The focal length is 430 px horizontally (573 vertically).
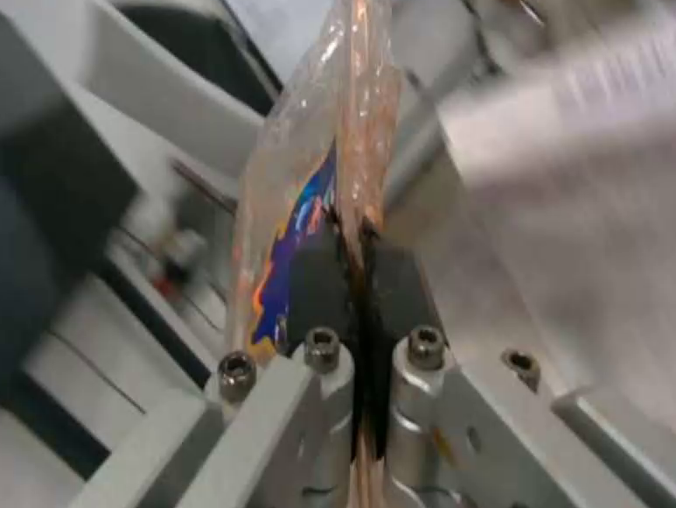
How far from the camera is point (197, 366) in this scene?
1376 millimetres

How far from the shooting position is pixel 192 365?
1361mm

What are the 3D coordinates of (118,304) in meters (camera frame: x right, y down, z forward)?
(-0.642, 0.110, 1.202)

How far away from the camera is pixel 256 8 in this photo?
2486mm

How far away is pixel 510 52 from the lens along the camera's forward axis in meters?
1.80

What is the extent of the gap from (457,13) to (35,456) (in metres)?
3.03

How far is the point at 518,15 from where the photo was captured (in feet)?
5.34

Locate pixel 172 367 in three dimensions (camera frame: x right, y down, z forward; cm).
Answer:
(-51.4, 26.3, 129.3)

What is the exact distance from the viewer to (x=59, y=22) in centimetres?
221.1

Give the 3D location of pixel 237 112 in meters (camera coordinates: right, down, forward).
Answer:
(-0.355, -0.372, 1.465)

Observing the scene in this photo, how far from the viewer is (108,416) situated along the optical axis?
3.199 feet

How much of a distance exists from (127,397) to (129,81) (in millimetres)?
804

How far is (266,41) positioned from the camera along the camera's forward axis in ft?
8.28

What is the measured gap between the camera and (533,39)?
1.62 metres

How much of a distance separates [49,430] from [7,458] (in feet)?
0.28
